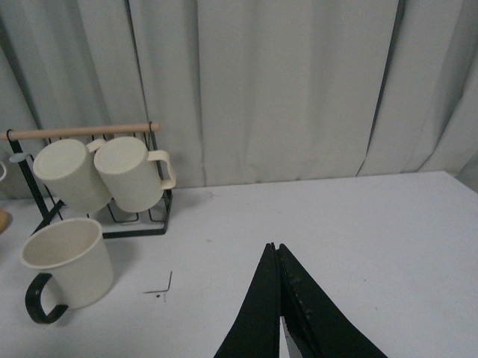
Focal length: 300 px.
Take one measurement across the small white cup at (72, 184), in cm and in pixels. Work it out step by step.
Real size: about 11.5 cm
Opposite edges: (67, 139), (76, 211)
Apparent size = sqrt((76 - 67)^2 + (211 - 139)^2) = 73 px
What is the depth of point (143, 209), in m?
0.482
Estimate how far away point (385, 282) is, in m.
0.420
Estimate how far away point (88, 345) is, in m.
0.348
